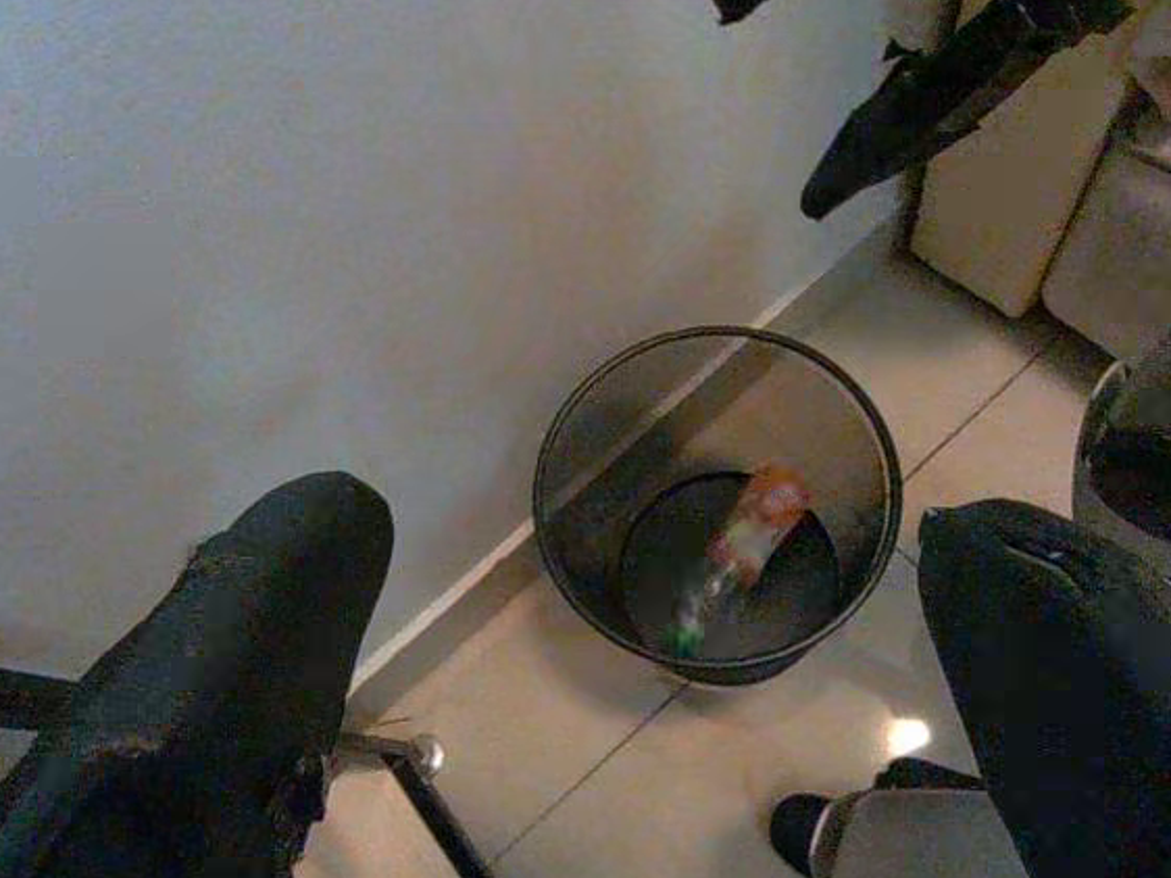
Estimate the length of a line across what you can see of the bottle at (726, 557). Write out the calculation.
Actual size ≈ 5.2 cm
Edges: (708, 545), (757, 578)
Size in the image = √((757 - 708)² + (578 - 545)²) = 59 px
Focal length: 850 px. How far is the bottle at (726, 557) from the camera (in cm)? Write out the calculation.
Distance from the camera = focal length × actual size / size in the image = 850 × 5.2 / 59 = 74.9 cm
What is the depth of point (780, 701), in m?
0.757
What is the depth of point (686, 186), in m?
0.612
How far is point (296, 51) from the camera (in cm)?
35.3
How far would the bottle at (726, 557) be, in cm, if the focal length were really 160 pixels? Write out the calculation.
Distance from the camera = focal length × actual size / size in the image = 160 × 5.2 / 59 = 14.1 cm
